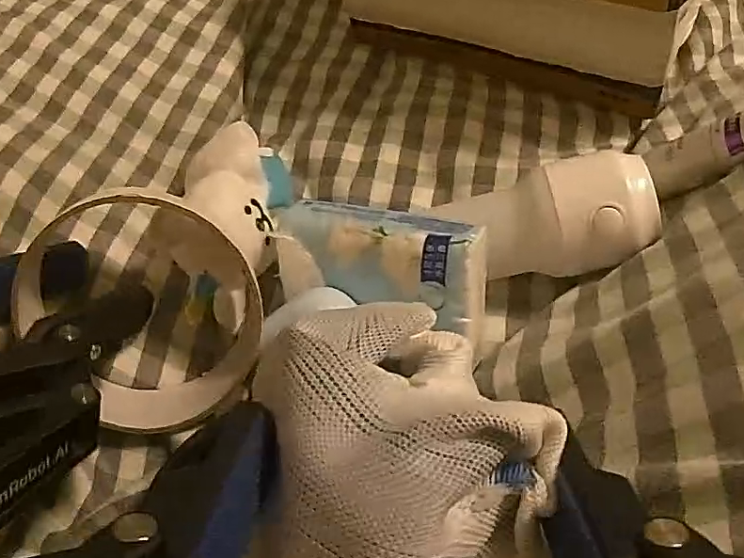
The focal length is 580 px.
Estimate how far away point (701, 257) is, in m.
0.15
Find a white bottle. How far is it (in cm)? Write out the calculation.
Pixel: (581, 215)
Edges: (531, 172), (573, 276)
Size in the image = sqrt((573 - 531)^2 + (276 - 172)^2) = 112 px
Actual size ≈ 3.9 cm
Depth = focal length * actual size / size in the image = 580 * 3.9 / 112 = 20.2 cm
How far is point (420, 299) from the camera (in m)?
0.18
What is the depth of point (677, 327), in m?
0.13
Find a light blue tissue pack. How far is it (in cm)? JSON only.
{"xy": [367, 253], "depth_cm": 18.4}
